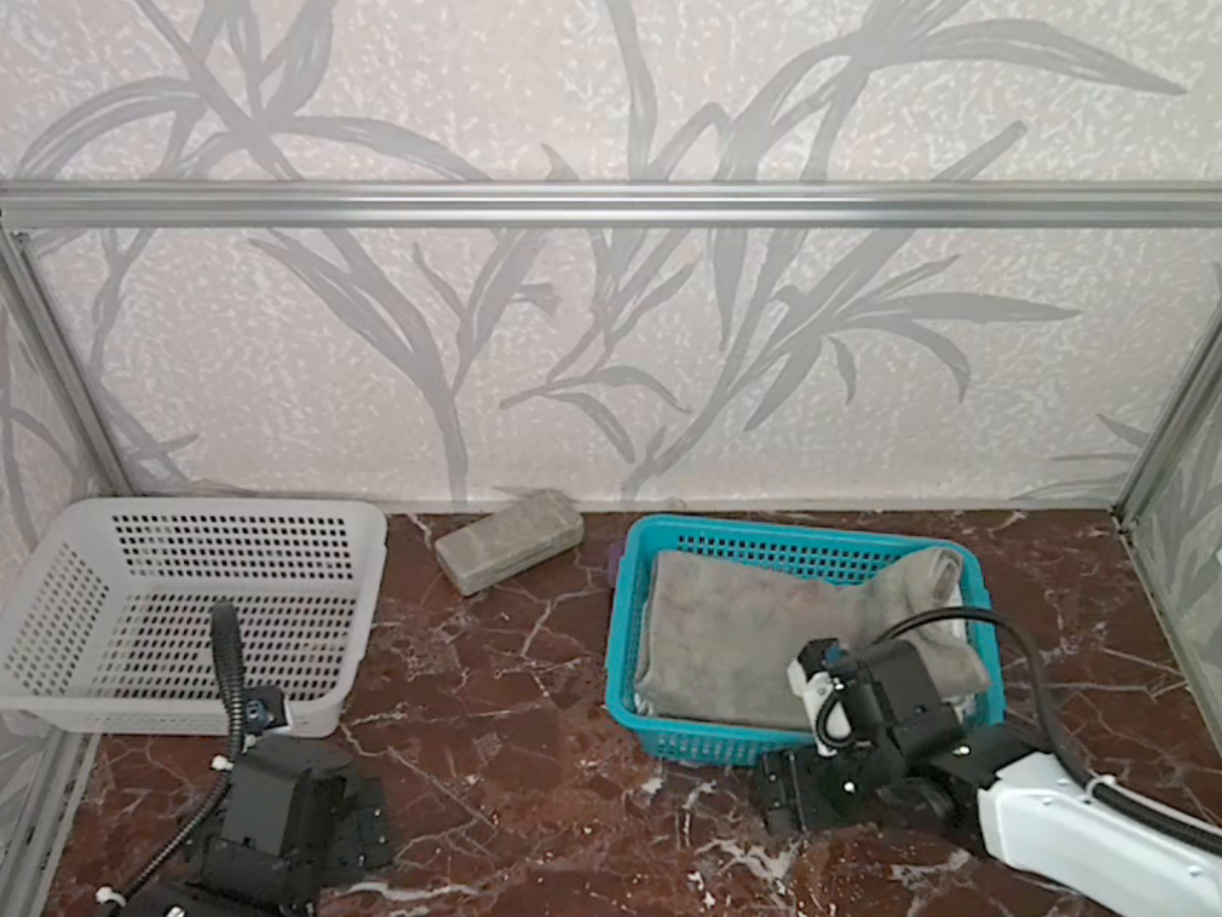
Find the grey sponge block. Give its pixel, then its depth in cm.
(542, 525), 119.5 cm
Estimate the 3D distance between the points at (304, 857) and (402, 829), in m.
0.375
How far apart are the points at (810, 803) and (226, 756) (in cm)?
44.1
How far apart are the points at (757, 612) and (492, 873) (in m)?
0.369
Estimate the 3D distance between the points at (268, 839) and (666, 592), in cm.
55.2
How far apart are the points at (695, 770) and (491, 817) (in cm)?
20.0
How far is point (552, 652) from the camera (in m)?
1.125
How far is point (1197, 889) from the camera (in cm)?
50.9
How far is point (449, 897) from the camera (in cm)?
94.0
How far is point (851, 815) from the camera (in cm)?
79.6
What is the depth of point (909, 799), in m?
0.679
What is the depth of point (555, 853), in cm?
96.7
